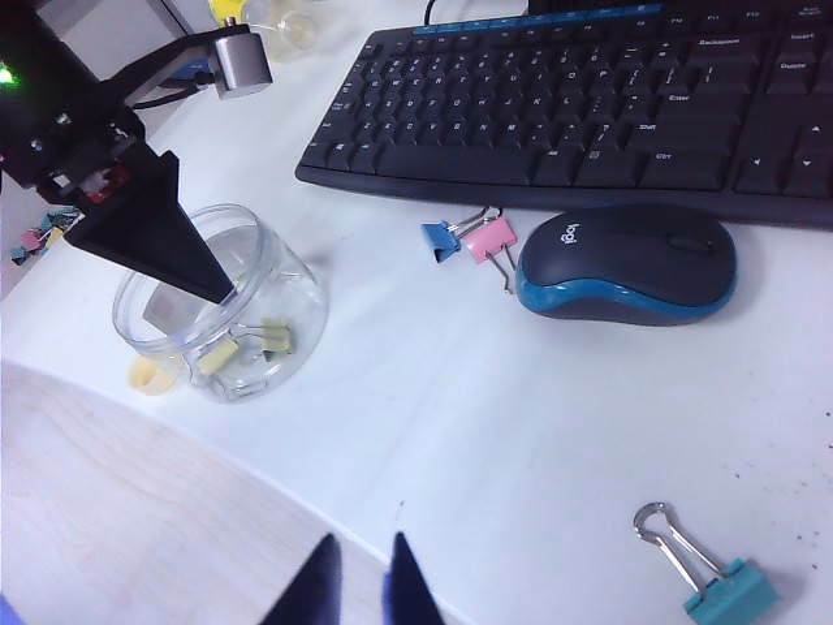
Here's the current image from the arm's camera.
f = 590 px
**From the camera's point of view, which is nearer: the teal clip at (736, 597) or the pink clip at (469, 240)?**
the teal clip

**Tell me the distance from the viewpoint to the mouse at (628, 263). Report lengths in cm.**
~25.7 cm

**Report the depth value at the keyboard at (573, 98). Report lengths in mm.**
~342 mm

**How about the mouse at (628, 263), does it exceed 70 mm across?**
no

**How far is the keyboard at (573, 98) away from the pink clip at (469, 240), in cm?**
~10.1 cm

